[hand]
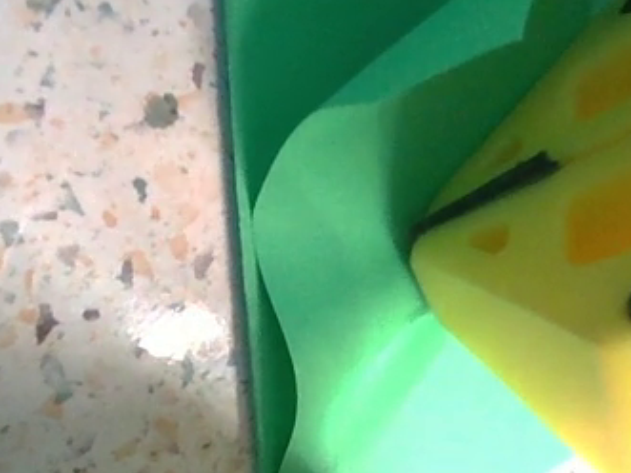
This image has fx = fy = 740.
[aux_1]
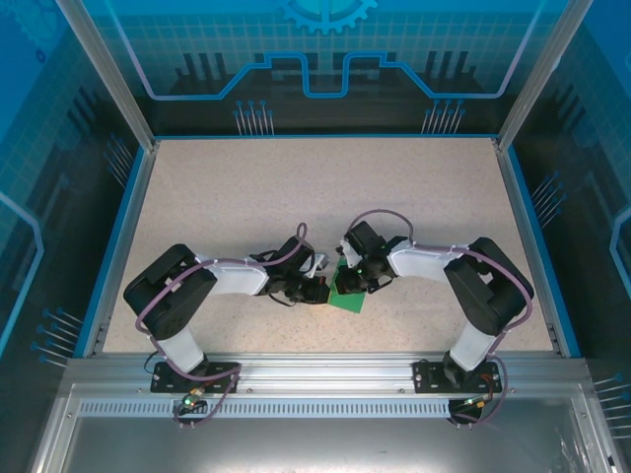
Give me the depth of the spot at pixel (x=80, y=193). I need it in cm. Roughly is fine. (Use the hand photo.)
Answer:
The z-distance from the camera to the spot at pixel (x=80, y=193) is 7 cm.
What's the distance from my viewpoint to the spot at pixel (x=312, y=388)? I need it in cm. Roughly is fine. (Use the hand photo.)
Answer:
From where the picture was taken, the spot at pixel (x=312, y=388) is about 9 cm away.
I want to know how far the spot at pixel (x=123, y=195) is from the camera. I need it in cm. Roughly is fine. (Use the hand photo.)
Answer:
The spot at pixel (x=123, y=195) lies at roughly 7 cm from the camera.
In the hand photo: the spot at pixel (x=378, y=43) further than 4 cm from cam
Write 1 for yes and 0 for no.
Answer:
1
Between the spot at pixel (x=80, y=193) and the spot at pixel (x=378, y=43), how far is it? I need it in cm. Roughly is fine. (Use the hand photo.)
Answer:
The vector from the spot at pixel (x=378, y=43) to the spot at pixel (x=80, y=193) has a length of 4 cm.
